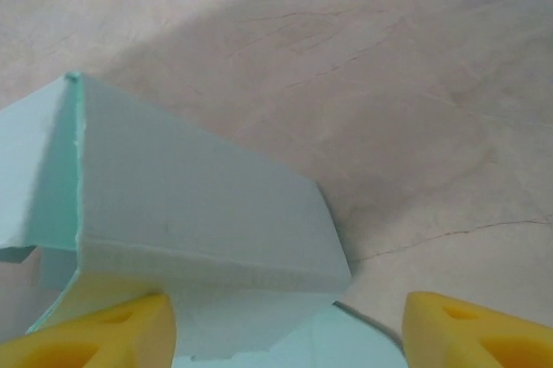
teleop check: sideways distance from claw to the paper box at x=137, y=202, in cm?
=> Left 3.1 centimetres
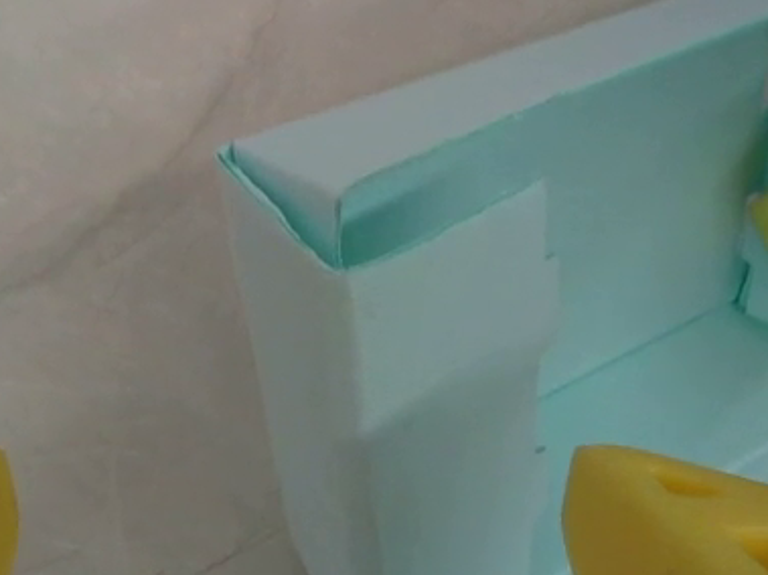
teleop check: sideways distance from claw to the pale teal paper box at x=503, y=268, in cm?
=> Right 3.2 centimetres
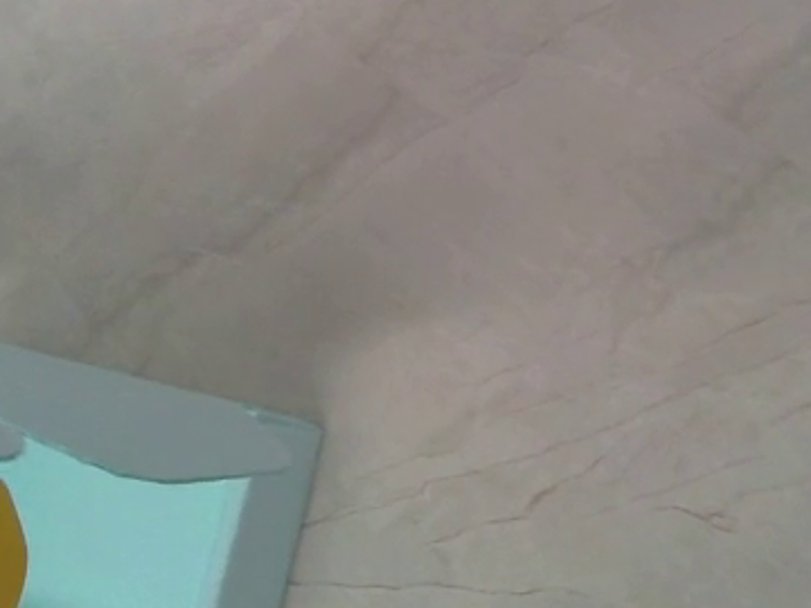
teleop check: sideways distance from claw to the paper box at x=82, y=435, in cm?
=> Left 7.9 centimetres
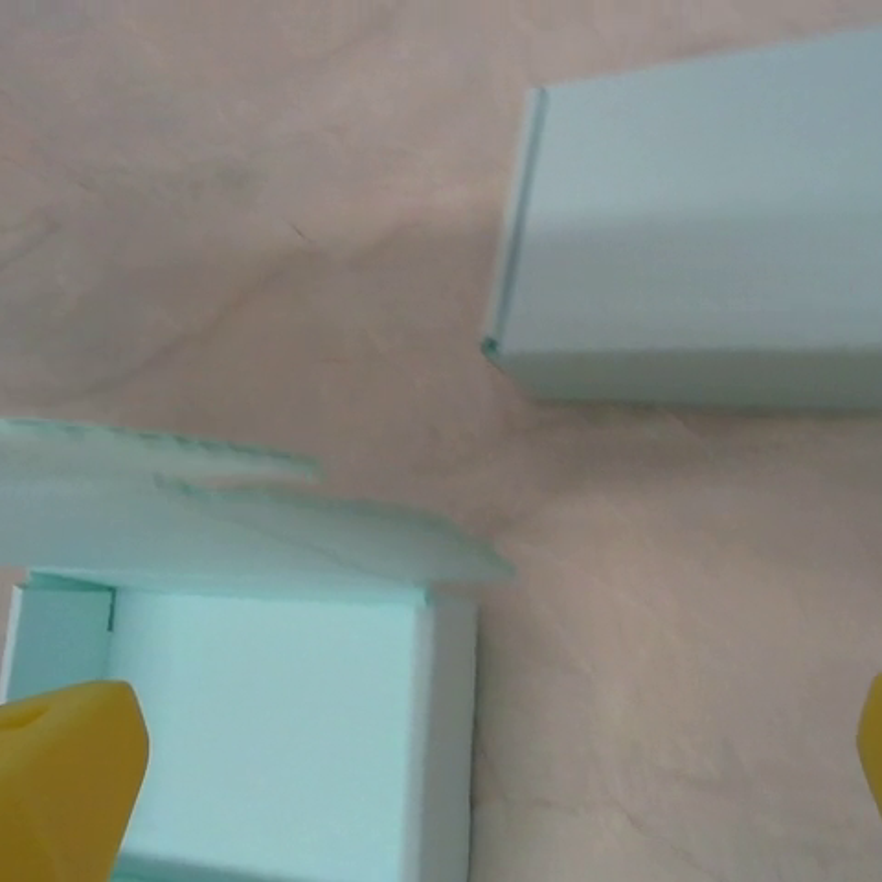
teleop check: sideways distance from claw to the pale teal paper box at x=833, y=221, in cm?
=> Right 9.0 centimetres
